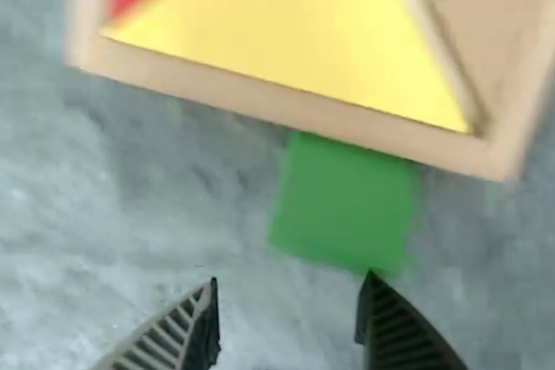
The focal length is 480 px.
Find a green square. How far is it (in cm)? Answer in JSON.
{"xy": [342, 203], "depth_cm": 12.7}
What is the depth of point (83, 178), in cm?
14.1
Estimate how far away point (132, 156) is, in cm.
13.8
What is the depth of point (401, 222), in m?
0.128
